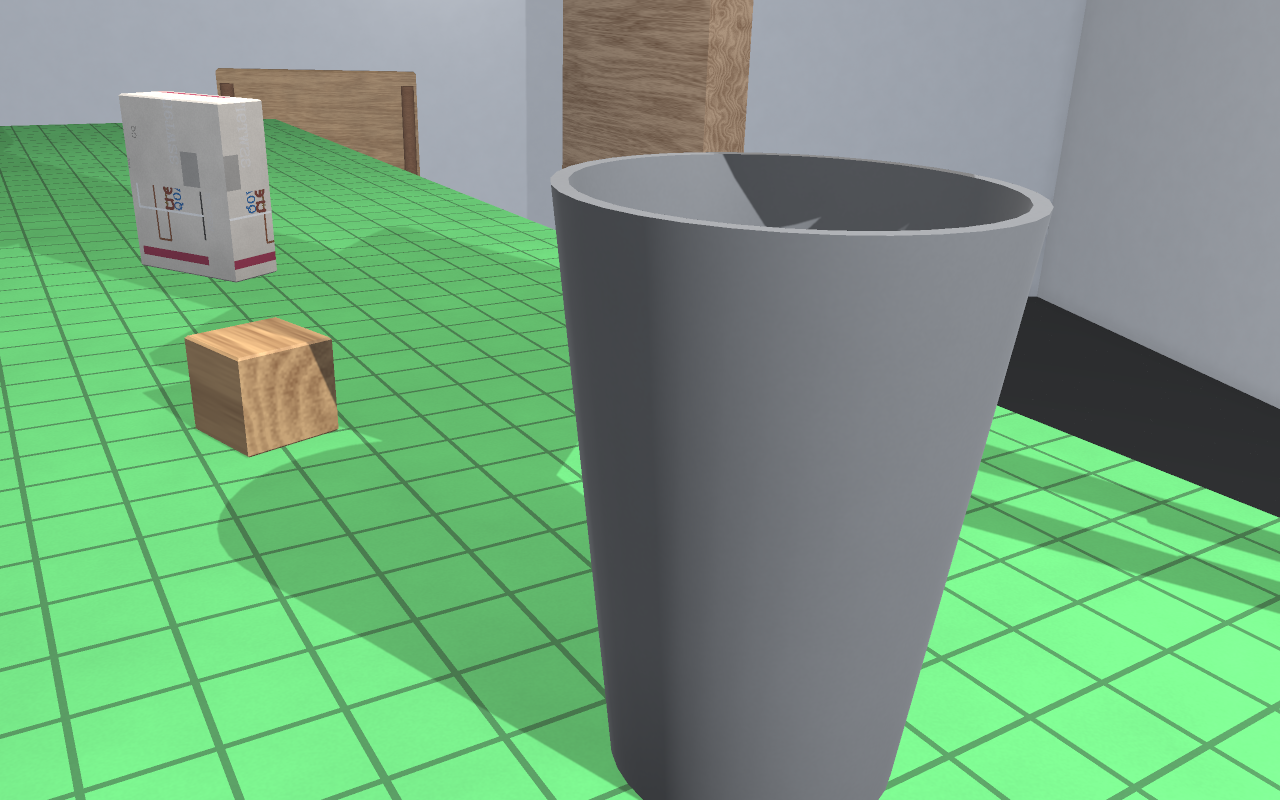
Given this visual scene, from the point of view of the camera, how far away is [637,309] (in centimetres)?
15.4

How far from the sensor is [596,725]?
8.64 inches

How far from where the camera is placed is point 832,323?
0.474 feet

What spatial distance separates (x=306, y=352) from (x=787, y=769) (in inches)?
8.91

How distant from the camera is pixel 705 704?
0.179 metres

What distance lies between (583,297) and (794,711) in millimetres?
77

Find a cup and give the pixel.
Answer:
(779, 446)

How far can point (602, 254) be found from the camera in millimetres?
156

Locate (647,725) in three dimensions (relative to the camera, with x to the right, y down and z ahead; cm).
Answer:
(0.1, 5.9, 19.0)

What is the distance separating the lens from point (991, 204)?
0.613 feet

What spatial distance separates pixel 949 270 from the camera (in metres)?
0.145

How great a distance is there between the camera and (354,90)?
7.628 feet

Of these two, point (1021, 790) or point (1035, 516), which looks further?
point (1035, 516)

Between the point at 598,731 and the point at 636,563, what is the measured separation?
6.0 cm

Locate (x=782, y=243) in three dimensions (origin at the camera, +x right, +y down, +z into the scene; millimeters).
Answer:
(19, -21, 140)

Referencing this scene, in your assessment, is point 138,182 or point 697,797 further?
point 138,182

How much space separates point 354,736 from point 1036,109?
4.028 m

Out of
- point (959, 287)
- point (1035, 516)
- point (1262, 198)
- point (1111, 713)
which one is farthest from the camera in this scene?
point (1262, 198)
